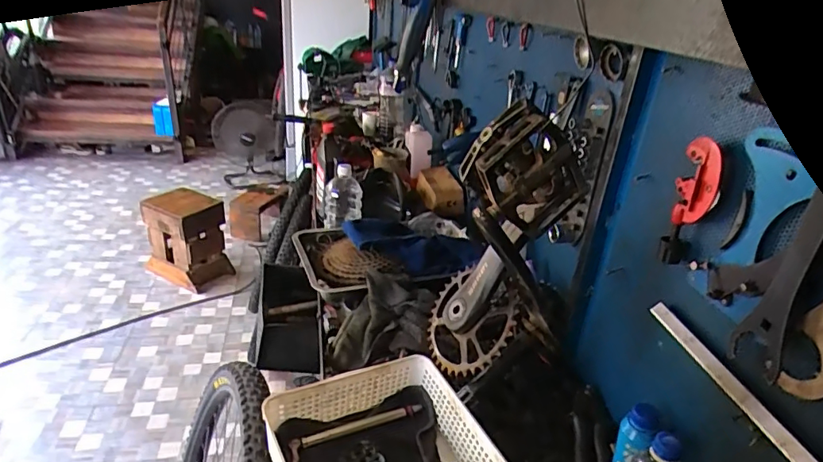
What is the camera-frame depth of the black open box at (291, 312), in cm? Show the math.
Opposite edges: (295, 266), (286, 371)
Actual size parallel to the image plane ≈ 27.3 cm
Size in the image = √((295 - 286)² + (371 - 266)²) = 105 px
Focal length ≈ 520 px
Depth = focal length · actual size / size in the image = 520 · 27.3 / 105 = 135.2 cm
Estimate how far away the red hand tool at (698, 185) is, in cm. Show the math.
Opposite edges: (704, 136), (692, 224)
Actual size parallel to the image plane ≈ 10.0 cm
Size in the image = √((704 - 692)² + (224 - 136)²) = 89 px
Depth = focal length · actual size / size in the image = 520 · 10.0 / 89 = 58.4 cm
